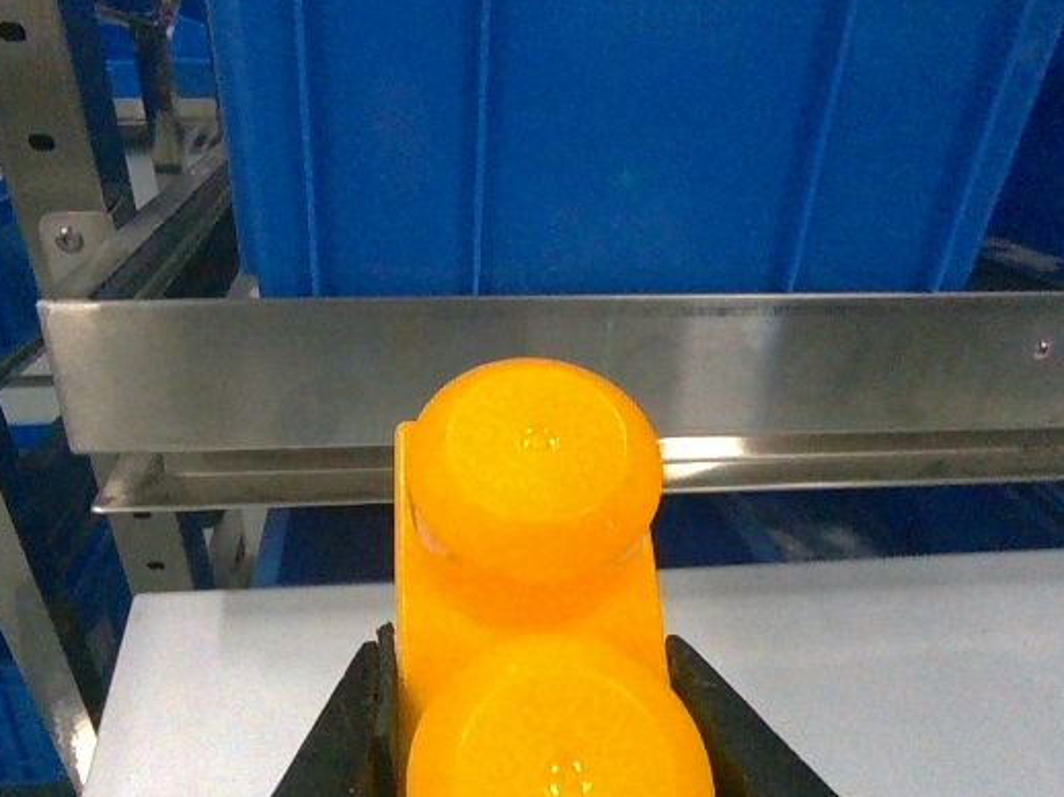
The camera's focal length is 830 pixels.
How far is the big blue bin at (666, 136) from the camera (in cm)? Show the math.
Actual size ≈ 31.6 cm
Edge pixels: (226, 136), (1019, 136)
Size in pixels = 1019 − 226 = 793 px
Depth = focal length × actual size / size in pixels = 830 × 31.6 / 793 = 33.1 cm
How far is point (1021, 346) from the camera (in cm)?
36.5
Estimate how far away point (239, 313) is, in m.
0.332
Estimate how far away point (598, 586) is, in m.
0.089
